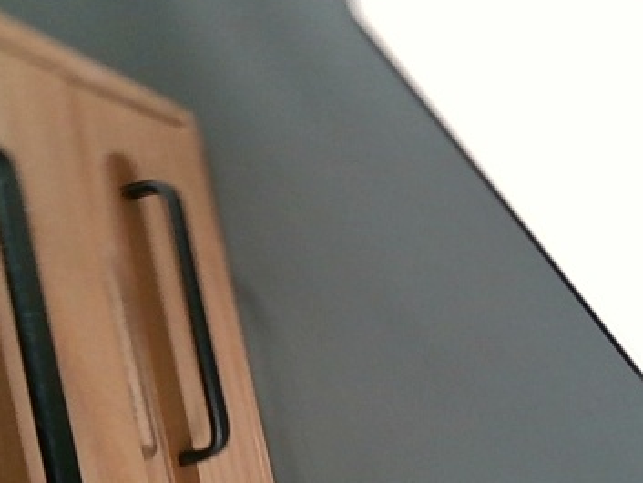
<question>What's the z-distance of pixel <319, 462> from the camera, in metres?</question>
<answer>Roughly 0.514 m from the viewpoint.</answer>
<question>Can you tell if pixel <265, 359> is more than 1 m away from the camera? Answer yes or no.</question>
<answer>no</answer>
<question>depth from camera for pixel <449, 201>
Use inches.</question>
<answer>It's about 19.5 in away.</answer>
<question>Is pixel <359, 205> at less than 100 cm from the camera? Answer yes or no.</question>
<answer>yes</answer>
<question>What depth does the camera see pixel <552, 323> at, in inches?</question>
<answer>The depth is 18.6 in.</answer>
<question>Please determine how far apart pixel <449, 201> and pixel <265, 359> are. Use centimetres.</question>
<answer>Estimated: 18.1 cm.</answer>
